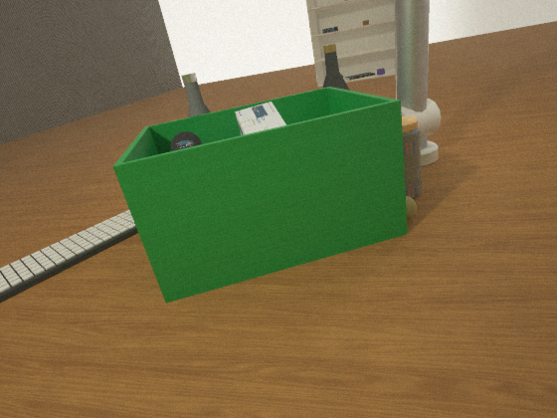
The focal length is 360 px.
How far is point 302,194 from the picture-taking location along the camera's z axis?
20.71 inches

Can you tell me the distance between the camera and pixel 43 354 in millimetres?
495

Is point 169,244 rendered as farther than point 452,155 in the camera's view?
No

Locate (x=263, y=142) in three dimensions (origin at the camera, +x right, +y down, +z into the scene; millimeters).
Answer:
(-21, -90, 485)

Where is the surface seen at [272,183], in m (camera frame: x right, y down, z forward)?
(-0.009, -0.036, 0.510)

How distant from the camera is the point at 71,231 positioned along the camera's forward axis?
2.913 feet

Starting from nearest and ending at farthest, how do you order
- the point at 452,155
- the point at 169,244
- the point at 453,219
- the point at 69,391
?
the point at 69,391 < the point at 169,244 < the point at 453,219 < the point at 452,155

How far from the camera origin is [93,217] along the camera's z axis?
94.8 cm

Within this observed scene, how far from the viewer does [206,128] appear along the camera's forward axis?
0.74 meters

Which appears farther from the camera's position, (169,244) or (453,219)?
(453,219)

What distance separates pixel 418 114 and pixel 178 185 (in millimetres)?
585

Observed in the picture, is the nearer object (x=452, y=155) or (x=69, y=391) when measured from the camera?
(x=69, y=391)

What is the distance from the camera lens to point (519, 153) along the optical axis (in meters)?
0.81

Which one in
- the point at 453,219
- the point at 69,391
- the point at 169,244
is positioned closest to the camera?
the point at 69,391

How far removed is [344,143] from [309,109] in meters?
0.29

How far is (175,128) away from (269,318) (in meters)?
0.45

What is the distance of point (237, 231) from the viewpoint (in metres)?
0.53

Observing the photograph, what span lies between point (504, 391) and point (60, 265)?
73.2 cm

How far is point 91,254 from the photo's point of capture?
736mm

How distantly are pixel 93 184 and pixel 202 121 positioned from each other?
708 mm

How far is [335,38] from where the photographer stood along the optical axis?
103.74 inches

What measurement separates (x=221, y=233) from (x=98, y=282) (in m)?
0.28

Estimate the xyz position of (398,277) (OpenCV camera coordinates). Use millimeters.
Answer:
(167, 95, 499)
